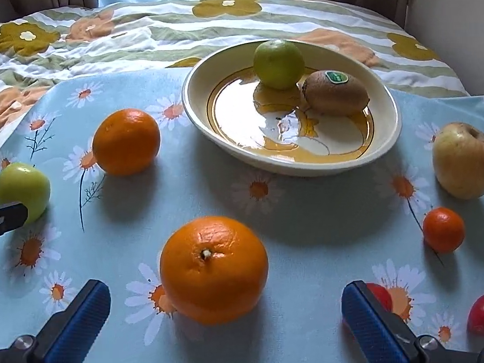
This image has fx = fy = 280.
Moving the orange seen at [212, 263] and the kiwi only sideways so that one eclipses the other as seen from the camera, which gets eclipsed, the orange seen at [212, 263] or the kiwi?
the kiwi
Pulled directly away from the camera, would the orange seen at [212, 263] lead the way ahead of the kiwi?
no
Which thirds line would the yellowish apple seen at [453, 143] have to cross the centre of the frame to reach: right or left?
left
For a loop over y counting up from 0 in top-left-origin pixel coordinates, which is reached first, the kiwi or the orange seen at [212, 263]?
the kiwi
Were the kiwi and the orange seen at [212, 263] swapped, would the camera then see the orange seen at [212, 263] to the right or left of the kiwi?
right
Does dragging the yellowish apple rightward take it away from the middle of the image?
yes
